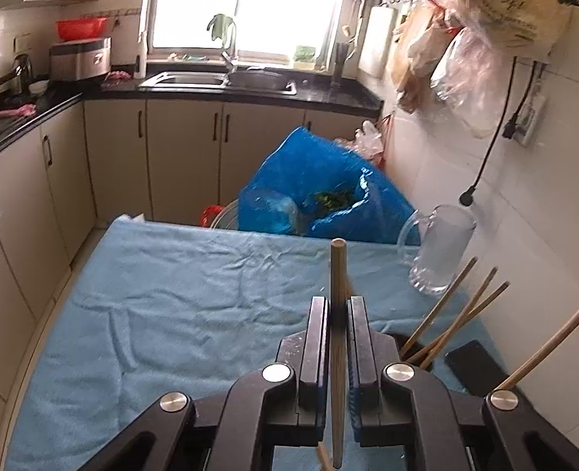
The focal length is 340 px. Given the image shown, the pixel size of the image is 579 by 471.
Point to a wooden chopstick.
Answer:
(337, 270)

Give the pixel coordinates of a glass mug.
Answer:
[442, 248]

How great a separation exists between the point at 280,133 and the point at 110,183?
93.9 cm

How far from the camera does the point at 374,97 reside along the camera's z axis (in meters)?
1.493

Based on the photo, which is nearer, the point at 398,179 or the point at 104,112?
the point at 398,179

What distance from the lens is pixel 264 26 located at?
1734 millimetres

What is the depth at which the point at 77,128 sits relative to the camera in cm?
132.3

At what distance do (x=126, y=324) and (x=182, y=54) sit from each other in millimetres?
1888

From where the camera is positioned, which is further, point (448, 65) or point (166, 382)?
point (448, 65)

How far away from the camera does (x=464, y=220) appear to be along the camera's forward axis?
0.536 metres

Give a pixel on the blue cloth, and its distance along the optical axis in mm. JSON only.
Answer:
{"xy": [151, 319], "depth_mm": 459}

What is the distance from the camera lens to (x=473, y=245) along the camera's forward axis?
2.412 feet

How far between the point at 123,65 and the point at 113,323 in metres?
1.869

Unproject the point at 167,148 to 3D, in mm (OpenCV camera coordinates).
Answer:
(-591, -404, 1490)

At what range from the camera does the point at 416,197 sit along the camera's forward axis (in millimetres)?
1066

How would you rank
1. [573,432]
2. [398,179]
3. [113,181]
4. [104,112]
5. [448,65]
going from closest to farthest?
[573,432] < [448,65] < [398,179] < [104,112] < [113,181]

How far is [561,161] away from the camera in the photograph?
1.480ft

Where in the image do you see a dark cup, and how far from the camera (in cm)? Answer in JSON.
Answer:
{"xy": [415, 354], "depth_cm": 35.0}

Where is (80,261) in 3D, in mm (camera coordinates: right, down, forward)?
(-1106, 146, 1505)

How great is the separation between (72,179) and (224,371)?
142.5 cm

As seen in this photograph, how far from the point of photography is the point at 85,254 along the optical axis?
5.089ft
